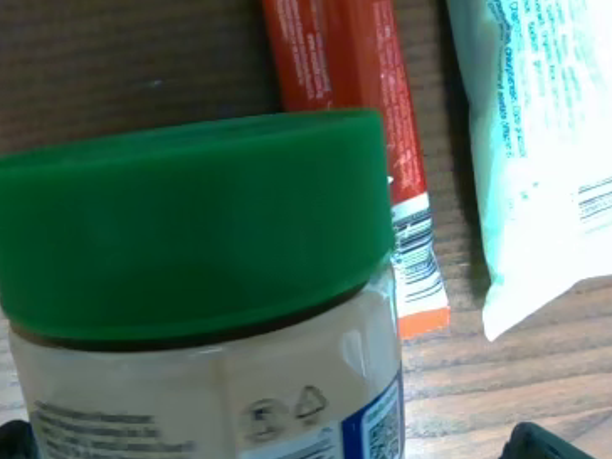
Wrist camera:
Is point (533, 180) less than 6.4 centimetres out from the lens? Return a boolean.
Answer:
False
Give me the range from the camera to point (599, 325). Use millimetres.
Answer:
Approx. 158 millimetres
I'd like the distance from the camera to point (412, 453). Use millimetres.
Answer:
Approx. 155 millimetres
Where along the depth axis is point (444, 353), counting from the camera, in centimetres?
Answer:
Approx. 15.0 centimetres
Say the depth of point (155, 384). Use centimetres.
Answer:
Approx. 6.4 centimetres
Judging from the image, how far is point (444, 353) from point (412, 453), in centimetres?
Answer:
Approx. 3.1 centimetres
